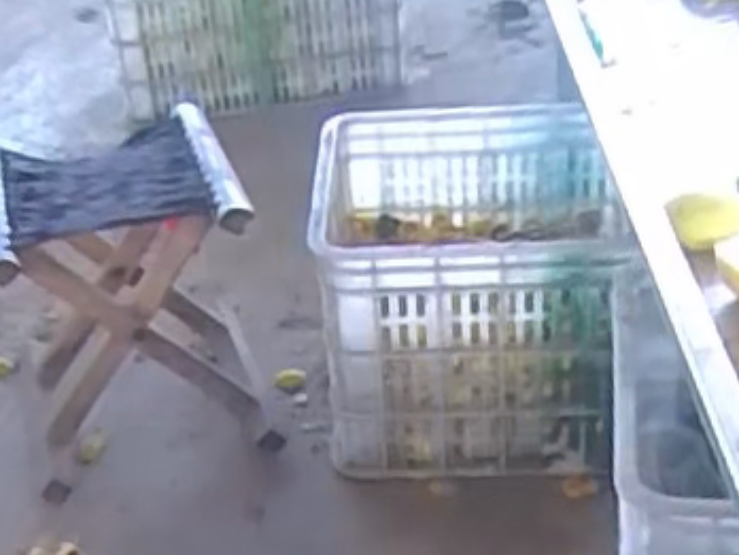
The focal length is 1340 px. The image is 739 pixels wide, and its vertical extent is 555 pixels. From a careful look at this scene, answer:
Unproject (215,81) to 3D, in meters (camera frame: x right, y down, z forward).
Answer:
(-0.292, -0.371, 2.528)

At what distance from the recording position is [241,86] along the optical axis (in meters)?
2.532

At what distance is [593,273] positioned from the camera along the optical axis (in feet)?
4.346

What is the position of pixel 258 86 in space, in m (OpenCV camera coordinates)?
(-0.210, -0.361, 2.522)

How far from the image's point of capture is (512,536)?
1.350 metres

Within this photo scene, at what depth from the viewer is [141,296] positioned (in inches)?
60.58

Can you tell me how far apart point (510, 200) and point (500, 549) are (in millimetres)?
499

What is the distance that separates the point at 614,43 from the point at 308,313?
1.934 ft

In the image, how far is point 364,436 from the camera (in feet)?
4.796

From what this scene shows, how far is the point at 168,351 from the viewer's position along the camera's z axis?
149.9 cm

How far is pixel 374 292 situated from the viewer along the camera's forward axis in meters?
1.362

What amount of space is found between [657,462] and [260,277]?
814 millimetres

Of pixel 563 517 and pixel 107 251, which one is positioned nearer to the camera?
pixel 563 517

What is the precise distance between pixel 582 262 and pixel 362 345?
0.792ft

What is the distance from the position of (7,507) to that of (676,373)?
2.495ft

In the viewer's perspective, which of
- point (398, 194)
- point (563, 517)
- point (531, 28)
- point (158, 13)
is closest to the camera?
point (563, 517)

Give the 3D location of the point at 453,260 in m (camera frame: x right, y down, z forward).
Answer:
(0.082, -0.017, 1.340)

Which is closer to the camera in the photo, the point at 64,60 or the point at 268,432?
the point at 268,432

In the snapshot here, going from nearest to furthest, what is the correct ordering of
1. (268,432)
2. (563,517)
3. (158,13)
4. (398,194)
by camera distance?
(563,517), (268,432), (398,194), (158,13)

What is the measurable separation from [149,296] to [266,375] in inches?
9.21

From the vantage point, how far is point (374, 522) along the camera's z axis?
1.440 meters

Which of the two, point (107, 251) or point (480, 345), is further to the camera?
point (107, 251)

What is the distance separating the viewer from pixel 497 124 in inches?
63.61
